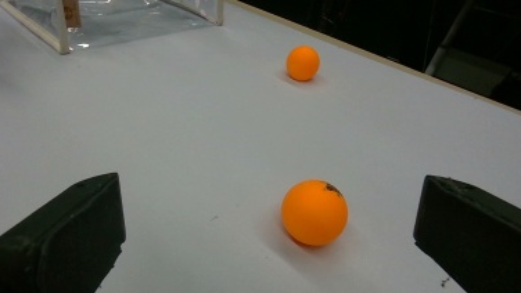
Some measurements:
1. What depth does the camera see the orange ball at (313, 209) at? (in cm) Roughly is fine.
17
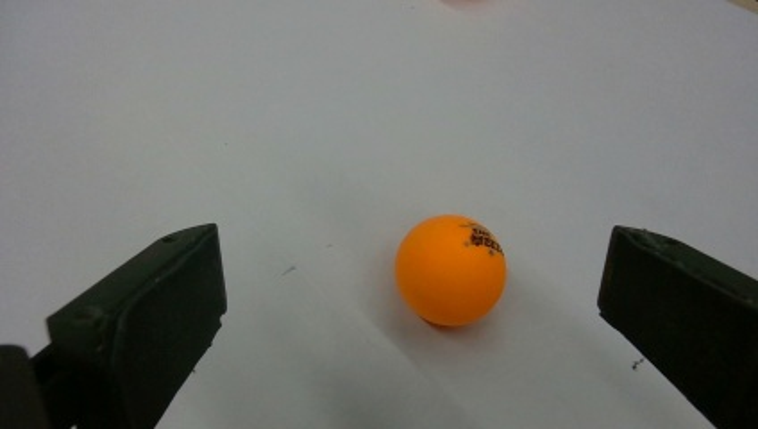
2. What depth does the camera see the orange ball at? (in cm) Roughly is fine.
12
